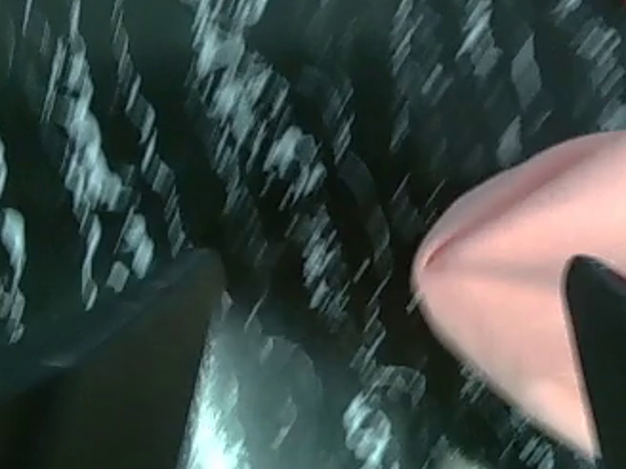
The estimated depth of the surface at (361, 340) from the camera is 53 cm.
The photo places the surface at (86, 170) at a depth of 47 cm.
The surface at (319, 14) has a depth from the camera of 53 cm.
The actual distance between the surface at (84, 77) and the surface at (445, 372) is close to 32 cm.
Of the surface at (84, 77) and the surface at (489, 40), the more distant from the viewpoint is the surface at (489, 40).
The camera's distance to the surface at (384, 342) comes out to 54 cm.
